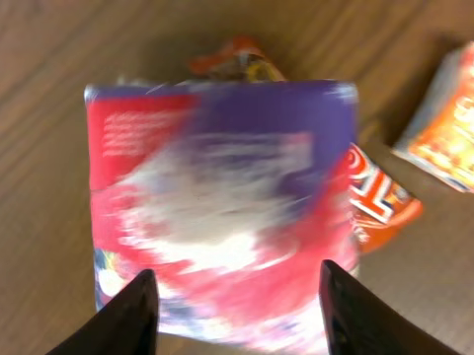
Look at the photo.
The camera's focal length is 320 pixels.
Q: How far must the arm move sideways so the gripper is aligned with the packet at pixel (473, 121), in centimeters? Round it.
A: right: 14 cm
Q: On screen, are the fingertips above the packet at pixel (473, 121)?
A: no
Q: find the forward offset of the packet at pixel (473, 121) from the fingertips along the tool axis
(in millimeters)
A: 107 mm
